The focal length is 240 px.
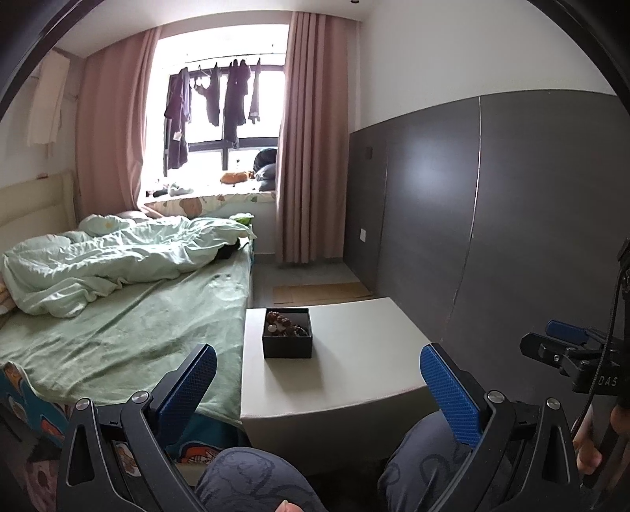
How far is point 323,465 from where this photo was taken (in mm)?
467

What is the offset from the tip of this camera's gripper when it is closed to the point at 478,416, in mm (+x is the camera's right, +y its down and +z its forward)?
(55, 13, -73)

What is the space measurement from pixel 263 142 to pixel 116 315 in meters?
2.62

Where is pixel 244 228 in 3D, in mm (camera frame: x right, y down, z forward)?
(-348, -217, 1118)

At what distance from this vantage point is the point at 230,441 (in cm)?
33.9

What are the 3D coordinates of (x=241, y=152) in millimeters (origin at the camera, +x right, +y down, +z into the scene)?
(-893, -1453, 2542)

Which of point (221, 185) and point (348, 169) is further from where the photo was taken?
point (221, 185)

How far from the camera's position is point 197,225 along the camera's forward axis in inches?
47.69

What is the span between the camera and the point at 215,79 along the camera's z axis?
1.67m

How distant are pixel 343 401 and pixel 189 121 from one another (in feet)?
9.57

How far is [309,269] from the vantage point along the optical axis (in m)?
2.06

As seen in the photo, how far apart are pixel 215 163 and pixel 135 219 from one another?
1.45 metres

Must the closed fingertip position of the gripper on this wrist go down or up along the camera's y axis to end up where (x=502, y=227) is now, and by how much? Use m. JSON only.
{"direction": "up", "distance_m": 0.186}

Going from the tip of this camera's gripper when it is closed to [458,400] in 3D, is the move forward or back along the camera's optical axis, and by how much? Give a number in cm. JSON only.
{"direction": "back", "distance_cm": 6.0}

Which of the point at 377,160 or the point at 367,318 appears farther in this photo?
the point at 377,160

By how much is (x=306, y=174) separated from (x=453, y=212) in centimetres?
123.1

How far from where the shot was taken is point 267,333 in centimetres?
51.1

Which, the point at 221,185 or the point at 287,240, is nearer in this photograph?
the point at 287,240

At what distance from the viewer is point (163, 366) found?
1.374ft

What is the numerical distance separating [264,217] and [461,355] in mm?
1753

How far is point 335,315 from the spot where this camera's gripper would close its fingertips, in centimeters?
52.6

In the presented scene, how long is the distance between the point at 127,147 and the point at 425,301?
2.35 m

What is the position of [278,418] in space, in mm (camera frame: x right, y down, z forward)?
(-64, 242, 348)

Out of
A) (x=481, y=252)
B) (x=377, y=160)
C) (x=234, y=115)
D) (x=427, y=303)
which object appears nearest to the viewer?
(x=481, y=252)

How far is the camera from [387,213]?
1380 millimetres

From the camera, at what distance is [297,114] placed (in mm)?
1570

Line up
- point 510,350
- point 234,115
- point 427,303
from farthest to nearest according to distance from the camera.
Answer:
point 234,115 > point 427,303 > point 510,350
